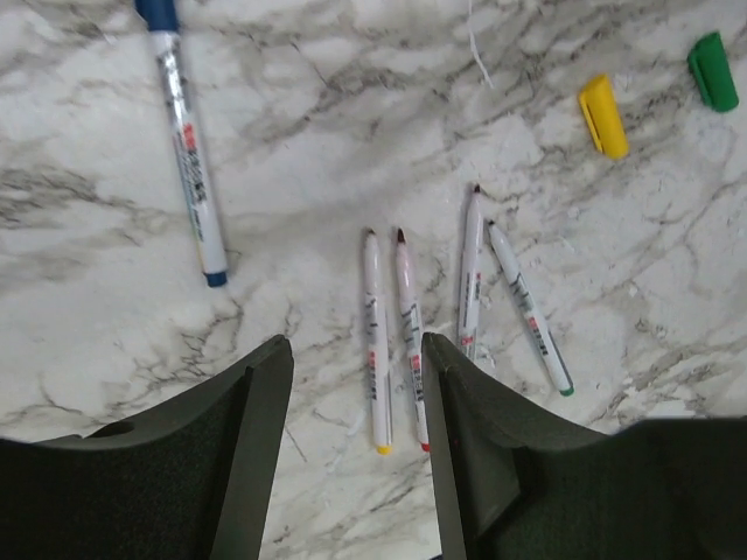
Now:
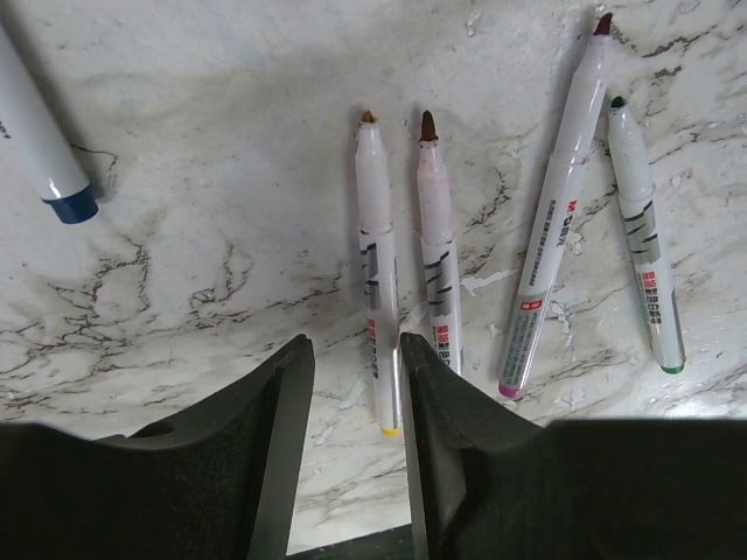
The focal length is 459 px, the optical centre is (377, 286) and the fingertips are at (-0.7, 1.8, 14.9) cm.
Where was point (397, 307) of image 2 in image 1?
[387, 344]
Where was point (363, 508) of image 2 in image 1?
[361, 550]
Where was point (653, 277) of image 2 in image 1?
[534, 320]
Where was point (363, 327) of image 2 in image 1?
[365, 363]
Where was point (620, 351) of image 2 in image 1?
[531, 383]
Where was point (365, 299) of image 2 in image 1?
[369, 338]
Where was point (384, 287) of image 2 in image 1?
[380, 327]
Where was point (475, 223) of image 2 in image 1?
[428, 290]
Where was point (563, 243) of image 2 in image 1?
[478, 298]
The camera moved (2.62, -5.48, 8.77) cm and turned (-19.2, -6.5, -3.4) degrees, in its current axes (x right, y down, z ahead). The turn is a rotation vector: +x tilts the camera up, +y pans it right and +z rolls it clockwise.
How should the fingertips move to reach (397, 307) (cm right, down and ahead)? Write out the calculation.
Same point in image 1: (387, 344)
Lens distortion: small
Without the rotation = (387, 344) rotated by (19.2, 6.5, 3.4) degrees = (442, 190)
Shift in y = 190 - 307 = -117 px
Pixels from centre = 190 - 286 = -96 px
Depth = (focal length · move down - pixels from centre · move ahead) / shift = (459 · (-5.48) - (-96) · 8.77) / (-117) = (-2515.32 - (-841.92)) / (-117) = -1673.4 / (-117) = 14.3 cm
Right of the camera = (x - centre x) · depth / focal length = (397 - 377) · 14.3 / 459 = 0.6 cm
Down from the camera = (y - centre y) · depth / focal length = (307 - 286) · 14.3 / 459 = 0.7 cm
From the fingertips = (right, down, depth) - fingertips = (0.6, 0.7, 14.3) - (-0.7, 1.8, 14.9) = (1.3, -1.1, -0.6) cm
Between the fingers? maybe
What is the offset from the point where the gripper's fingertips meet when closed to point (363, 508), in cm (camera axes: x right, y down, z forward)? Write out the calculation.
Same point in image 1: (361, 550)
Lens distortion: small
Without the rotation = (361, 550) rotated by (19.2, 6.5, 3.4) degrees = (403, 373)
Shift in y = 373 - 508 = -135 px
Pixels from centre = 373 - 286 = 87 px
Depth = (focal length · move down - pixels from centre · move ahead) / shift = (459 · (-5.48) - 87 · 8.77) / (-135) = (-2515.32 - 762.99) / (-135) = -3278.31 / (-135) = 24.3 cm
Right of the camera = (x - centre x) · depth / focal length = (363 - 377) · 24.3 / 459 = -0.7 cm
Down from the camera = (y - centre y) · depth / focal length = (508 - 286) · 24.3 / 459 = 11.8 cm
From the fingertips = (right, down, depth) - fingertips = (-0.7, 11.8, 24.3) - (-0.7, 1.8, 14.9) = (0.0, 10.0, 9.4) cm
Between the fingers? no
